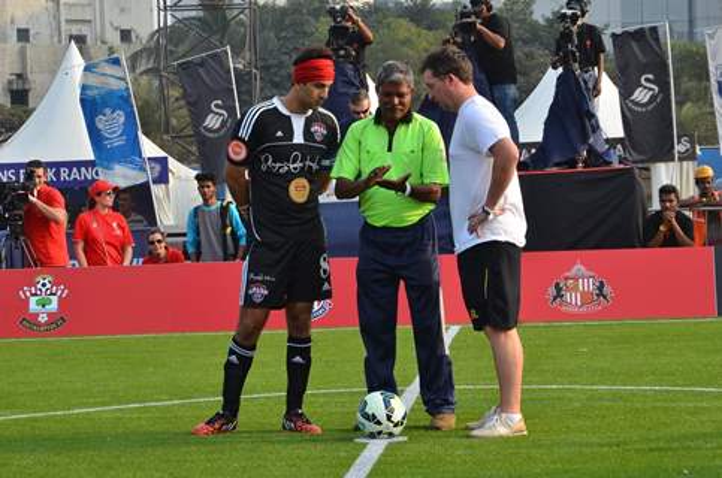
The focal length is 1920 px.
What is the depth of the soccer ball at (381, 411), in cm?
1065.6
